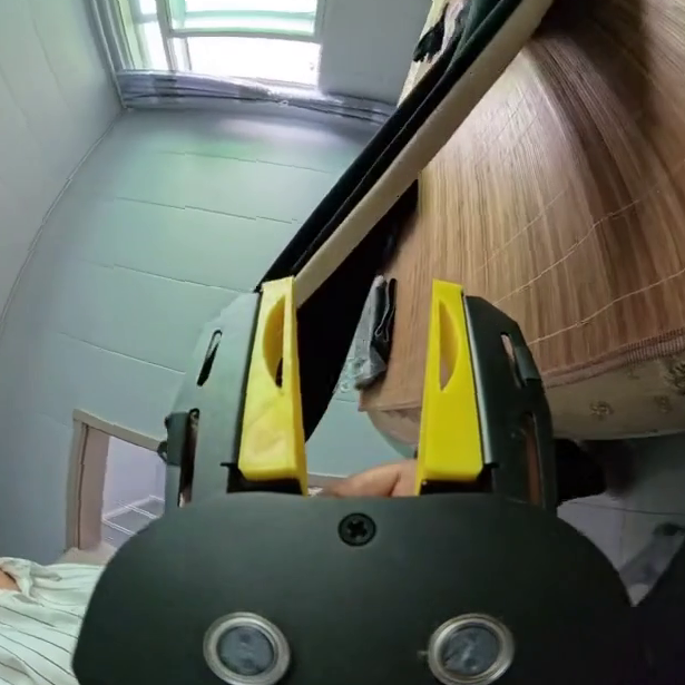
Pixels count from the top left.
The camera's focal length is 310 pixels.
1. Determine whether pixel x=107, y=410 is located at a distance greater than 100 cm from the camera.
yes
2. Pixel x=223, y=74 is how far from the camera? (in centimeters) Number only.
229
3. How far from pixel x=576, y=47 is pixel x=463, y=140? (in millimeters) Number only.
392
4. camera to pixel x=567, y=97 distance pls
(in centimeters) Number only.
25
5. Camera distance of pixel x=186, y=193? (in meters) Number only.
2.32
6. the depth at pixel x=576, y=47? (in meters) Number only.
0.21
